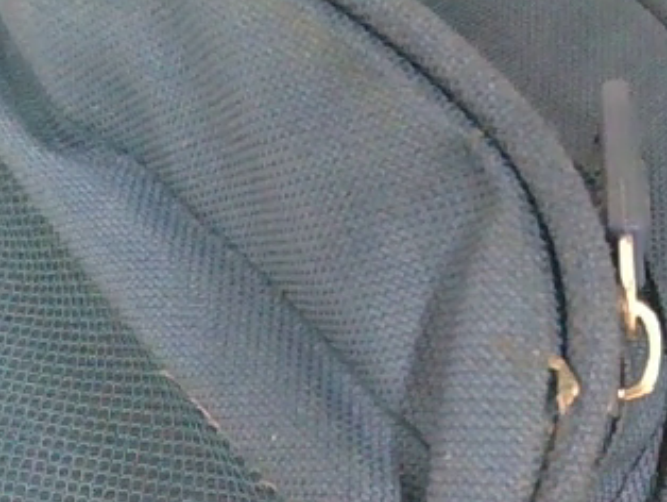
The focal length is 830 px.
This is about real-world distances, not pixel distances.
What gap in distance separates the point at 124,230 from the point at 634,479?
0.206 ft

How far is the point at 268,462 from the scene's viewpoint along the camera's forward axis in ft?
0.257

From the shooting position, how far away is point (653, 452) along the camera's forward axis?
0.292ft

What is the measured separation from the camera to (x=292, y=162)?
0.270 ft

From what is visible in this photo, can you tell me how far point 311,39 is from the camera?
7.9 centimetres

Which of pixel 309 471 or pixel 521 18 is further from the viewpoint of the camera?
pixel 521 18

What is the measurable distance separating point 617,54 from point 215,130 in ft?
0.201

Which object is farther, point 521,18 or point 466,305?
point 521,18

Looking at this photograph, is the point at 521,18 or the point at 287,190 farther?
the point at 521,18

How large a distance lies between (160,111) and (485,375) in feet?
0.153

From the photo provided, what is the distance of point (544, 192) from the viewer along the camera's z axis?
0.069 meters

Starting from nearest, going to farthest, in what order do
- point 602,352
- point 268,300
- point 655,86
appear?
1. point 602,352
2. point 268,300
3. point 655,86

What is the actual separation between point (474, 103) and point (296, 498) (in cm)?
3.9

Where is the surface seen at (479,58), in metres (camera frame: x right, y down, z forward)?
(0.013, -0.017, 0.073)

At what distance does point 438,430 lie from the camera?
0.230 ft

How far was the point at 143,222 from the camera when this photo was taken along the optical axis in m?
0.094

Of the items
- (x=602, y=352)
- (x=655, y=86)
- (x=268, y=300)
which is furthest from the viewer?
(x=655, y=86)

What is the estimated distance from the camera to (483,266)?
70 mm

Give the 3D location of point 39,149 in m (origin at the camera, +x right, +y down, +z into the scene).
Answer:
(-0.034, -0.012, 0.103)

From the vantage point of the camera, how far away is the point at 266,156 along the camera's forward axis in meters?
0.084

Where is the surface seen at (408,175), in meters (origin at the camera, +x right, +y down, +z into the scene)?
(0.007, -0.007, 0.075)

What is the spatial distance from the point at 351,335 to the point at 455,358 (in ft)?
0.043

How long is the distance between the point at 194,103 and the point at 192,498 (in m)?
0.061
